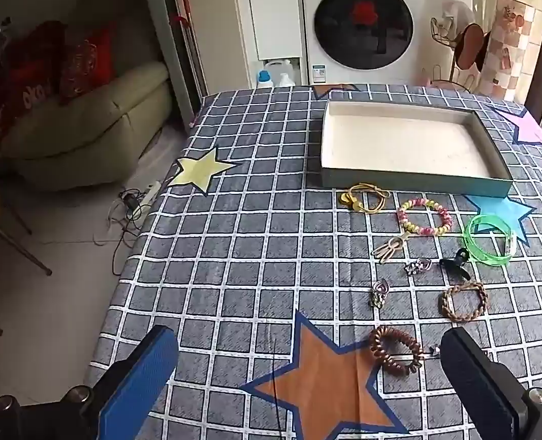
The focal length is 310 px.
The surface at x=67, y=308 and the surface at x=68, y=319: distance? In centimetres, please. They're about 5cm apart.
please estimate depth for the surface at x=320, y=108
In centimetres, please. Estimated at 59cm.
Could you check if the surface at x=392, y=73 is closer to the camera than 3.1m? Yes.
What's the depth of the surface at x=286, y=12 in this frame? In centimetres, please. That's 133cm.
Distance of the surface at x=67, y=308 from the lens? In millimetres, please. Roughly 1038mm.
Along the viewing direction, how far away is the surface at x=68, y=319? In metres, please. Roughly 1.01m.
